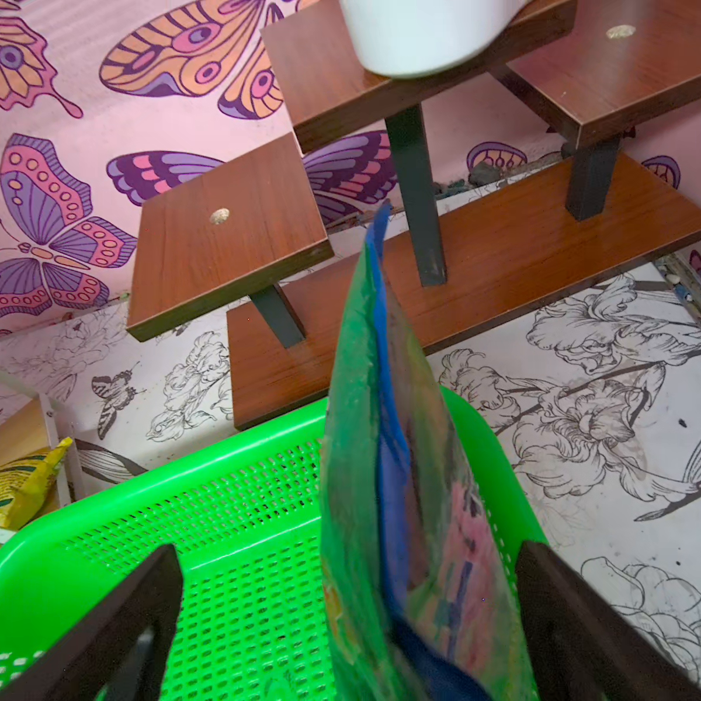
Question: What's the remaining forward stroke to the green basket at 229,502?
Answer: In the gripper's forward direction, the gap from the tips to the green basket at 229,502 measures 15.4 centimeters.

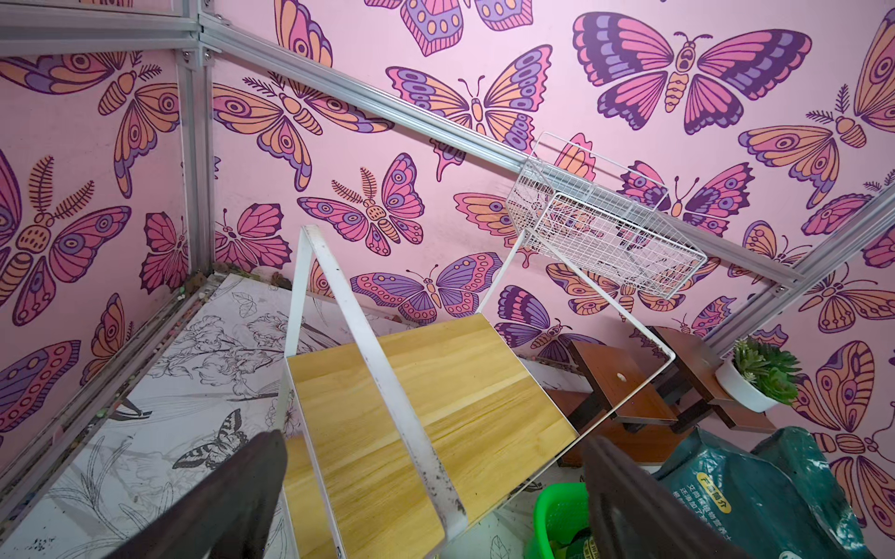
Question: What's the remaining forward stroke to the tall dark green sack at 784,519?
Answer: In the gripper's forward direction, the gap from the tips to the tall dark green sack at 784,519 measures 7.8 centimeters.

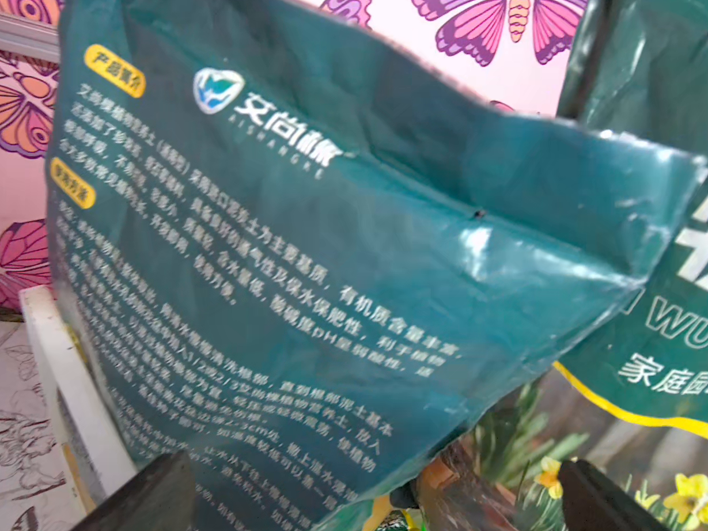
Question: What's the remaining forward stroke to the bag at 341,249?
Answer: In the gripper's forward direction, the gap from the tips to the bag at 341,249 measures 3.2 centimeters.

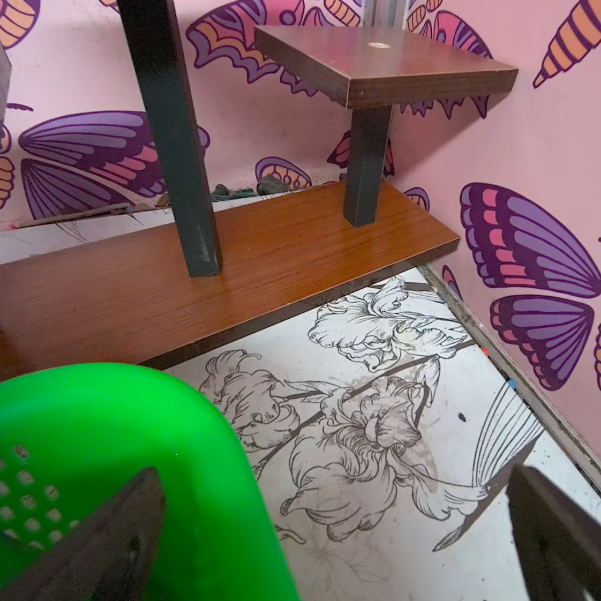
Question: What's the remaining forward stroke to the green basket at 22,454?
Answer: In the gripper's forward direction, the gap from the tips to the green basket at 22,454 measures 2.9 centimeters.

